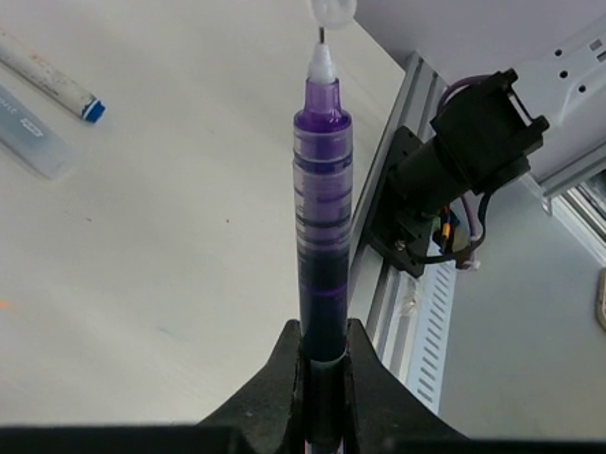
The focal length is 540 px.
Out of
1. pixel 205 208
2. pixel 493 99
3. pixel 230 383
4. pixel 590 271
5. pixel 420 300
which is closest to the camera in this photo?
pixel 230 383

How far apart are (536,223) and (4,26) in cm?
65.8

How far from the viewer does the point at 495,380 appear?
49.2 cm

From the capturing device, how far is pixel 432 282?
0.503 meters

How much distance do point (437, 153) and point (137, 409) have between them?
13.27 inches

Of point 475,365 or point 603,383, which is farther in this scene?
point 603,383

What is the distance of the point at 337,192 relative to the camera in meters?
0.088

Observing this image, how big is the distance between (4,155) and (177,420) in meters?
0.175

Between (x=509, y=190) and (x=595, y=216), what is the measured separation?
0.984 feet

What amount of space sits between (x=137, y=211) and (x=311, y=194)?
27.4 cm

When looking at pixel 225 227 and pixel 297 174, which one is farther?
pixel 225 227

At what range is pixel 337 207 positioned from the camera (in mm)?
90

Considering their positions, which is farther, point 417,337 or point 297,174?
point 417,337

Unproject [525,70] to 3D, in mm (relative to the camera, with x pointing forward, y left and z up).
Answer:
(432, -181, 126)

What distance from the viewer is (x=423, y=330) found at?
0.457 meters

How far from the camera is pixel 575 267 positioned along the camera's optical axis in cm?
75.2

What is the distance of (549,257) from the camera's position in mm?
712

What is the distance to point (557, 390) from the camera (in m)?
0.554

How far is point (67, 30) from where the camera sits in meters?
0.383

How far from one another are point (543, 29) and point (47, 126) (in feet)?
2.077

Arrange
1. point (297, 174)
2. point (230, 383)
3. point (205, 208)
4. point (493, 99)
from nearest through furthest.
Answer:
1. point (297, 174)
2. point (230, 383)
3. point (205, 208)
4. point (493, 99)

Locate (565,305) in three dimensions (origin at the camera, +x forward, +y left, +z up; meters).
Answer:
(0.670, -0.341, -0.102)

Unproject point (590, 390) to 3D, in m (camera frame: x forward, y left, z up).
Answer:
(0.602, -0.340, -0.193)
